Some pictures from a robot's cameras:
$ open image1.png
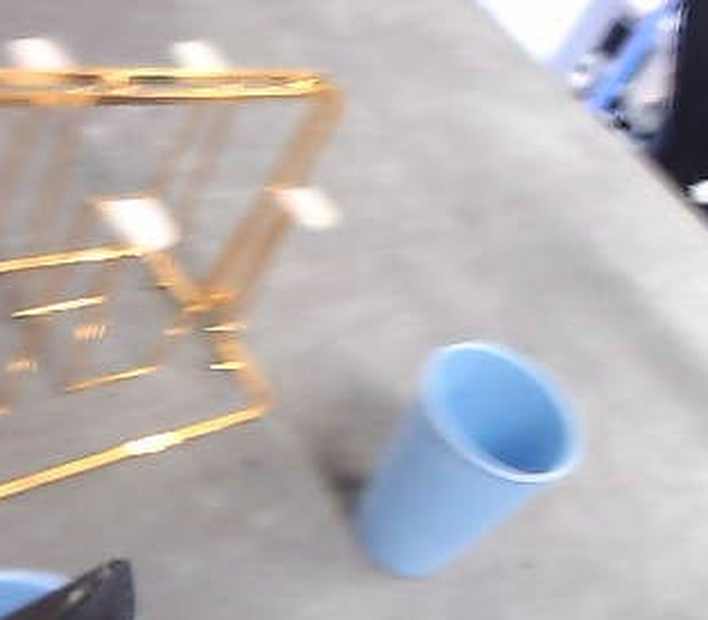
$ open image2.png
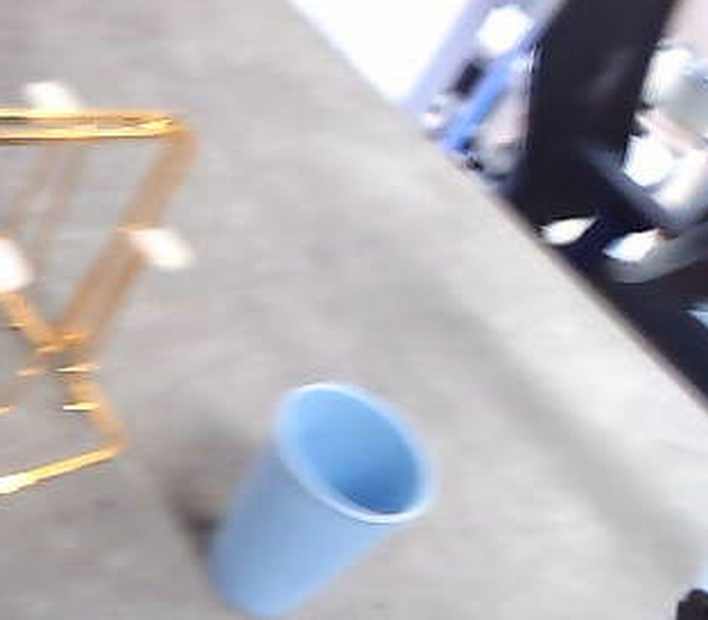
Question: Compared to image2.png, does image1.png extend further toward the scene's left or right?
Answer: Left.

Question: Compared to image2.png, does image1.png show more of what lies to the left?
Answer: Yes.

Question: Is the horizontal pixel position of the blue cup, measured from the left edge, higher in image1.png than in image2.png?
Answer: Yes.

